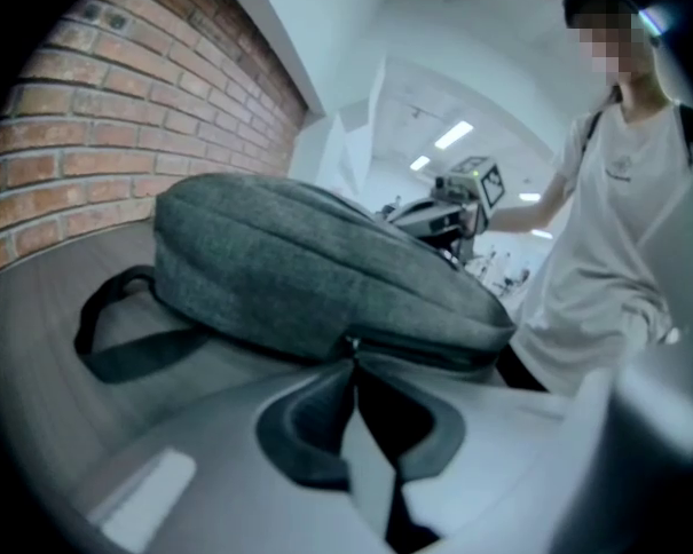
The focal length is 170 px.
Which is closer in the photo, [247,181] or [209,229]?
[209,229]

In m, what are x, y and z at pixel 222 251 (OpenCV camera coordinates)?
(-0.075, -0.016, 0.092)

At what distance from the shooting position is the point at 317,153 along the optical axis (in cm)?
92.6

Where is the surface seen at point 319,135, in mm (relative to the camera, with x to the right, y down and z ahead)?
(-175, -873, 881)

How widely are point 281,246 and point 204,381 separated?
0.113 meters

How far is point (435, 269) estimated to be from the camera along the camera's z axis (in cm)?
12.9

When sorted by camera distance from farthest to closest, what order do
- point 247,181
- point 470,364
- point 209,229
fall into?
point 470,364 → point 247,181 → point 209,229

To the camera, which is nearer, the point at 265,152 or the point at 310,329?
the point at 310,329

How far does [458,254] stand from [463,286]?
0.139 m

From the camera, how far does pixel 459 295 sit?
0.426ft

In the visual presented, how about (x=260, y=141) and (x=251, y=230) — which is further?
(x=260, y=141)

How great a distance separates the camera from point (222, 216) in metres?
0.093

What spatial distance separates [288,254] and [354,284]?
44 mm

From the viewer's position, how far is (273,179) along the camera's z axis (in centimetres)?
12.7

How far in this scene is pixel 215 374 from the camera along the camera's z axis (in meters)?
0.101

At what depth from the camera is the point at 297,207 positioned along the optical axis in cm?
11.3

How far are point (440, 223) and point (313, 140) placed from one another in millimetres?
1087

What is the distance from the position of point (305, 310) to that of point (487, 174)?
0.298 metres

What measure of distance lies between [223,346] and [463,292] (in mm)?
211

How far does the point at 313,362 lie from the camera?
125mm

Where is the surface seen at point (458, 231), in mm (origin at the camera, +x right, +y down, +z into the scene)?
(169, -69, 227)

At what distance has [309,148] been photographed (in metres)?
0.914

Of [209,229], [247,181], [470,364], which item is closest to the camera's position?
[209,229]
